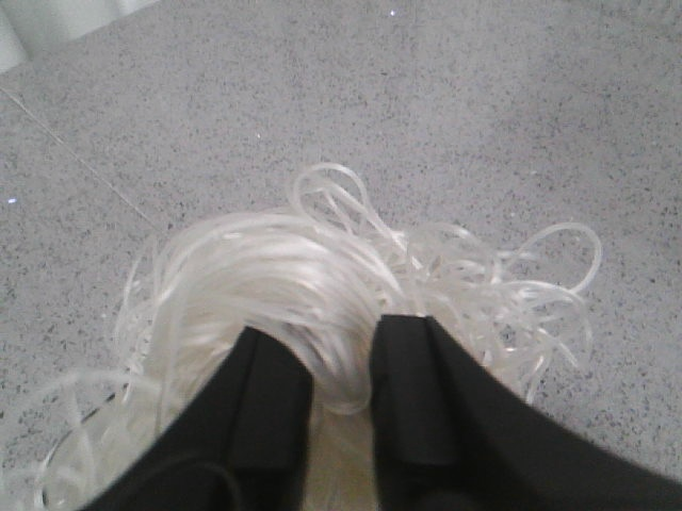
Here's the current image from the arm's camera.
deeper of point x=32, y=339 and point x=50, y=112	Point x=50, y=112.
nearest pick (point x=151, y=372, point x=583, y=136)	Point x=151, y=372.
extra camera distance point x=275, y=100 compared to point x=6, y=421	14 cm.
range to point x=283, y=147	34 cm.
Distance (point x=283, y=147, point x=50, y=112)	17 cm.
